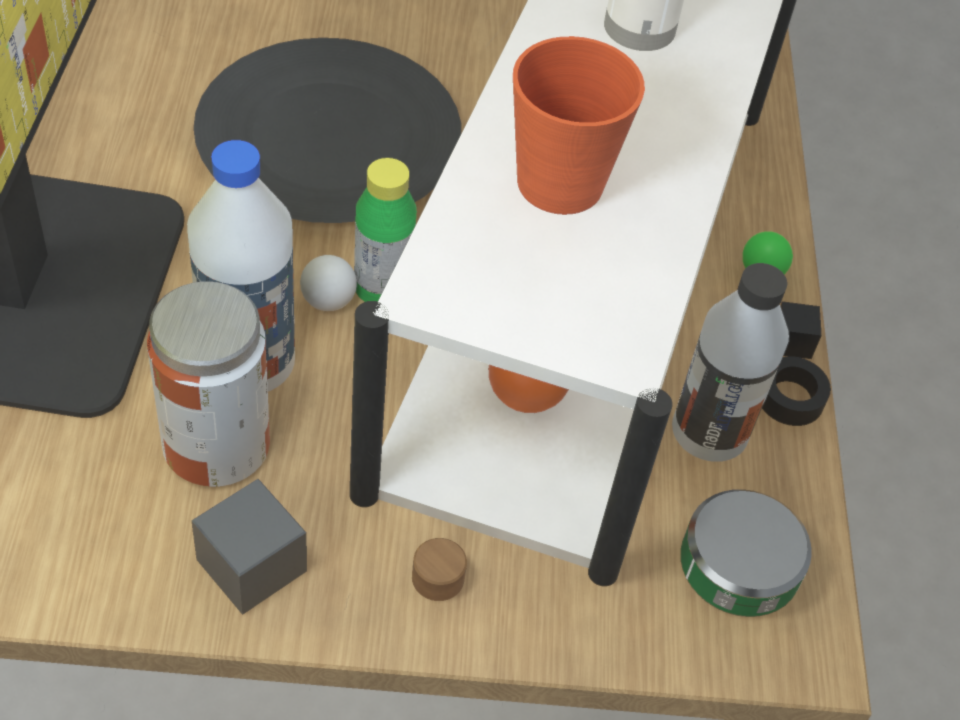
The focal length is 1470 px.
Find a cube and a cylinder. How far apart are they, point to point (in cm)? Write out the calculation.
Cube: at (802, 329), depth ≈ 112.4 cm
Cylinder: at (439, 569), depth ≈ 97.4 cm
Offset in the image plane ≈ 31.7 cm
Depth offset = 112.4 - 97.4 = 15.0 cm
Total distance = √(offset in the image plane² + depth offset²) = √(31.7² + 15.0²) = 35.1 cm
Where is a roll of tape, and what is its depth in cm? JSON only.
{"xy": [805, 379], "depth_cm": 112.0}
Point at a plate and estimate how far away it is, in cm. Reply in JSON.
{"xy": [329, 121], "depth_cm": 125.6}
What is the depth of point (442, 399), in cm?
107.5
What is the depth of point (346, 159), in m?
1.23
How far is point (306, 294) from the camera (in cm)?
111.0
